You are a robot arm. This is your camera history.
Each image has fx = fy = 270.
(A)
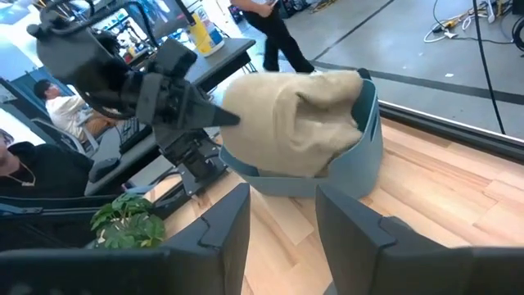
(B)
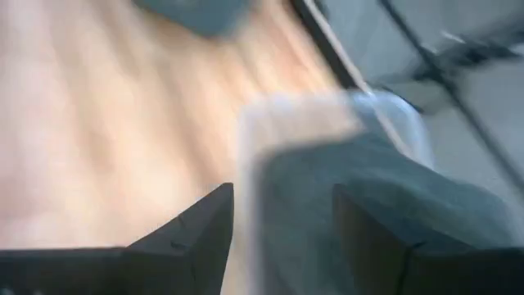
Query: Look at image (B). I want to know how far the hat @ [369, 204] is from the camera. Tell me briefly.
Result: 3.3 inches from the camera.
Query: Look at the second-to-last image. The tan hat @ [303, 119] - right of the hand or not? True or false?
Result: true
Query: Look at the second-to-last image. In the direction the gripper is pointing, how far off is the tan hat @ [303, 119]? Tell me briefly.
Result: It's 10.5 inches.
